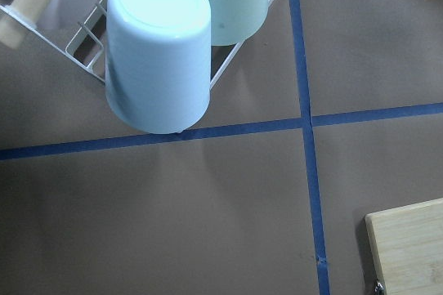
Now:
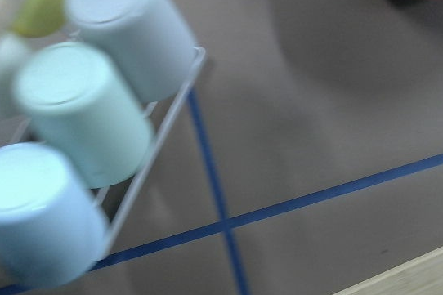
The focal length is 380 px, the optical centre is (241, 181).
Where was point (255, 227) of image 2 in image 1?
[336, 129]
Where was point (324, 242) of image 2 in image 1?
[401, 156]
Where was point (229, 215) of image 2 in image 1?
[312, 113]
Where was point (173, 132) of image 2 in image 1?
[269, 18]
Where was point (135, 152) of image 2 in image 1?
[259, 12]
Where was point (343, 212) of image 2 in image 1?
[426, 130]
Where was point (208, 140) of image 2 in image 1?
[303, 33]
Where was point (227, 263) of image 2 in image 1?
[302, 159]
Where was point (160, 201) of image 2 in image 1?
[245, 86]
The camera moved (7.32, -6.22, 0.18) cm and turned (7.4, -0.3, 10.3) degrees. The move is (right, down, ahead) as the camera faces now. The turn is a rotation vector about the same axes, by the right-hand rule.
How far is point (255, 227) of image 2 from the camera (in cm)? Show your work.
In image 1: (336, 129)
Lens distortion: small
Without the rotation = (336, 129) rotated by (-7.4, 0.3, -10.3) degrees = (331, 162)
Disparity in x = 331 - 255 = 76 px
Pixels from centre = 331 - 241 = 90 px
Depth = (focal length * move right - pixels from centre * move ahead) / disparity = (380 * 7.32 - 90 * 0.18) / 76 = (2781.6 - 16.2) / 76 = 2765.4 / 76 = 36.4 cm
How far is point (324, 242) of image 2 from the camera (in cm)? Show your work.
In image 1: (401, 156)
Lens distortion: small
Without the rotation = (401, 156) rotated by (-7.4, 0.3, -10.3) degrees = (400, 177)
Disparity in x = 400 - 324 = 76 px
Pixels from centre = 400 - 241 = 159 px
Depth = (focal length * move right - pixels from centre * move ahead) / disparity = (380 * 7.32 - 159 * 0.18) / 76 = (2781.6 - 28.62) / 76 = 2752.98 / 76 = 36.2 cm
